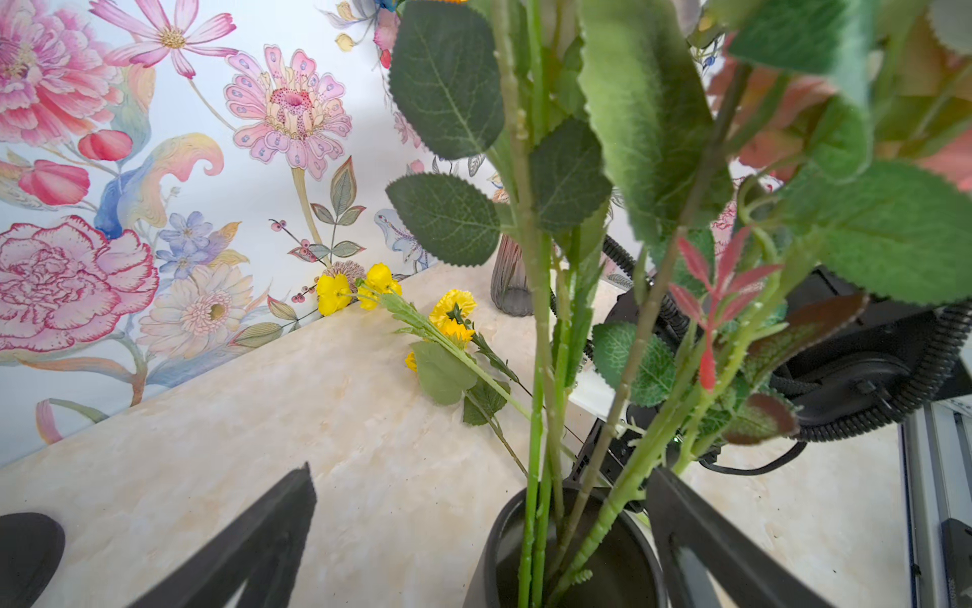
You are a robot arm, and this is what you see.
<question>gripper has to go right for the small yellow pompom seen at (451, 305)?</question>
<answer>no</answer>
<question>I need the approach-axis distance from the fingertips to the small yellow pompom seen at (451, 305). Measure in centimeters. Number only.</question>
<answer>41</answer>
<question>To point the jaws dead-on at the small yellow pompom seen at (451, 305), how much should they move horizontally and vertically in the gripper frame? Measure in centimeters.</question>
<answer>5 to the left / 17 down</answer>
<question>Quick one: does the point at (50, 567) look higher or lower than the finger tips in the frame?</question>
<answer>lower</answer>
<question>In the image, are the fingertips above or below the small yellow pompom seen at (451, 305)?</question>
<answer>below</answer>
